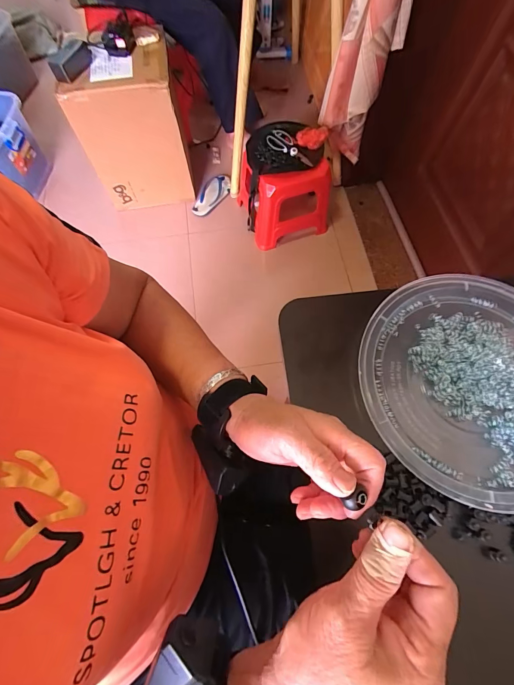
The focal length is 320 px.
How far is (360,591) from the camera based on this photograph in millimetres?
175

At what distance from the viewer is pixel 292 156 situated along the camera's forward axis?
1124mm

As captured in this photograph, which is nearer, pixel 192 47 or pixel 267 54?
pixel 192 47

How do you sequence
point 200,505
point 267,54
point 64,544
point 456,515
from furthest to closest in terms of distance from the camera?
point 267,54 → point 200,505 → point 456,515 → point 64,544

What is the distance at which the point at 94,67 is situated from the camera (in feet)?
3.489

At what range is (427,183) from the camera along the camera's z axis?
1227 mm

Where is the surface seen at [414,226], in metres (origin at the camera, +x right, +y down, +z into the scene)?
(0.646, -0.476, 1.323)

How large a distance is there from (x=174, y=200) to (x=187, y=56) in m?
0.653

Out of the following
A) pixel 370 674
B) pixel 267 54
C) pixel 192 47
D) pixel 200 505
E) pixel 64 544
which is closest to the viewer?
pixel 370 674

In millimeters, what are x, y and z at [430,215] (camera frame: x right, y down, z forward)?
(667, -488, 1238)

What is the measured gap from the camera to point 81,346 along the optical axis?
0.728ft

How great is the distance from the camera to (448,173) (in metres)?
1.094

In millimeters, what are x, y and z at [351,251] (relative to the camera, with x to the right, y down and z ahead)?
(392, -374, 1331)

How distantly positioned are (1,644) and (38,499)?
65mm

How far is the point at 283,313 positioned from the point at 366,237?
3.907 ft

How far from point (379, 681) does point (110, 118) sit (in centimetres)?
143.3

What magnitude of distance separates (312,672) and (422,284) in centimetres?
34.9

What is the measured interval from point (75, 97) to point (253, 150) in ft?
1.899

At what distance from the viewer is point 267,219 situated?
121.2 centimetres

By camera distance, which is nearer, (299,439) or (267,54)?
(299,439)

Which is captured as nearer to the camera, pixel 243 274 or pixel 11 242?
pixel 11 242

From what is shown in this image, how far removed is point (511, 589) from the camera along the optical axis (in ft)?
1.323

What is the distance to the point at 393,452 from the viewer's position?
12.00 inches
